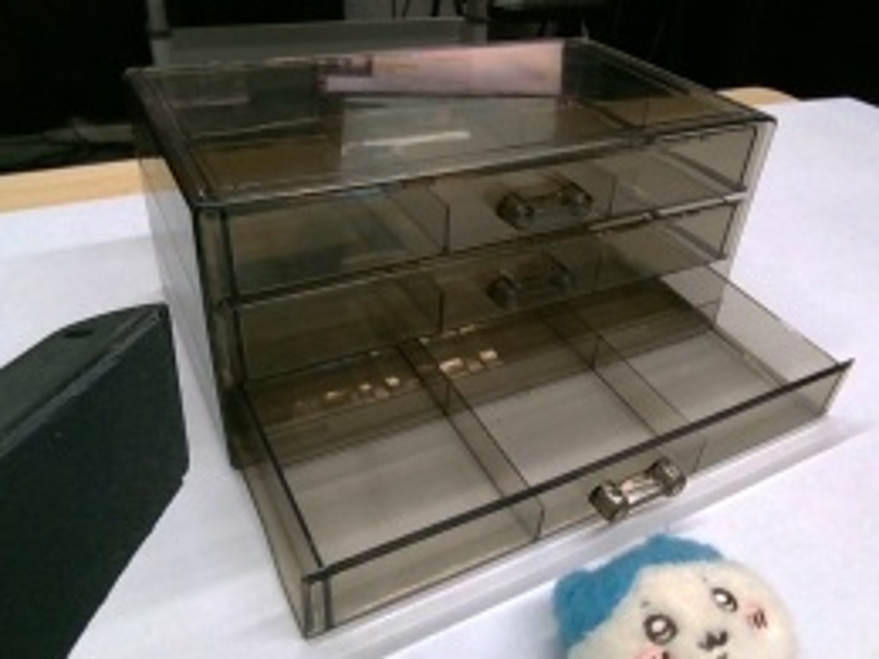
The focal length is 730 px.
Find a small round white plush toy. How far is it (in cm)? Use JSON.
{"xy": [677, 633], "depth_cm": 18.3}
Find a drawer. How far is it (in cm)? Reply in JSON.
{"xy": [434, 451], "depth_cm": 27.1}
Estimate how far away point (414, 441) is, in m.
0.274
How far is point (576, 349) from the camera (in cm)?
32.3
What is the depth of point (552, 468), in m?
0.268
